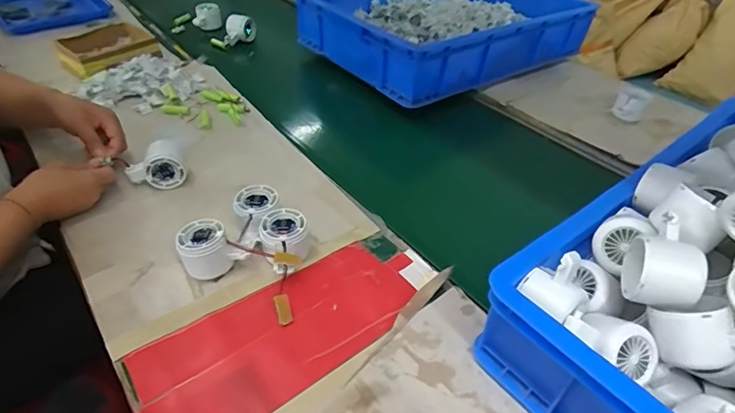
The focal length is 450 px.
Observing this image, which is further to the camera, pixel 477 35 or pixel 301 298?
pixel 477 35

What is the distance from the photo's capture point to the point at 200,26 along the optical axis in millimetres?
1090

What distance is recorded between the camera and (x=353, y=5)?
1.015 m

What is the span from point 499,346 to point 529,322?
67 millimetres

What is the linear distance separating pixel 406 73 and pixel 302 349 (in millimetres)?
527

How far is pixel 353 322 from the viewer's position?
495 millimetres

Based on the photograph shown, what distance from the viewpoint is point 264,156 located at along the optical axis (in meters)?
0.733

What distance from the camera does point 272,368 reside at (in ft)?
1.482

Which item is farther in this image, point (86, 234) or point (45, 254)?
point (45, 254)

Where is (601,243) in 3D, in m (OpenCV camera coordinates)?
(0.227, 0.036, 0.433)

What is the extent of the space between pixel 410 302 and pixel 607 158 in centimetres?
49.3

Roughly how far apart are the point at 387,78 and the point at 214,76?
35.7 cm

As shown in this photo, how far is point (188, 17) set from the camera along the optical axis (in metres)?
1.091

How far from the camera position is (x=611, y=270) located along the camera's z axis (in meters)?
0.424

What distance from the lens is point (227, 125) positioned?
79.2 centimetres

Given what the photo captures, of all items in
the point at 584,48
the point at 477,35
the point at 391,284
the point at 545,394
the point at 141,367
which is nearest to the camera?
the point at 545,394

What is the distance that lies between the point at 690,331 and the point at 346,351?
1.006ft

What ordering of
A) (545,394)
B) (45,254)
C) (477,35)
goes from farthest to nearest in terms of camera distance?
(477,35), (45,254), (545,394)

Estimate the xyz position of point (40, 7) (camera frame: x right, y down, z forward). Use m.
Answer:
(-0.850, -0.516, 1.156)

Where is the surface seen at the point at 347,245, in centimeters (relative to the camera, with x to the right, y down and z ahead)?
(-2.6, 5.1, 57.9)

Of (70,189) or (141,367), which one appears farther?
(70,189)

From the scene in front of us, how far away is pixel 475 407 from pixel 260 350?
0.730 ft

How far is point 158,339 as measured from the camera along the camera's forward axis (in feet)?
1.558
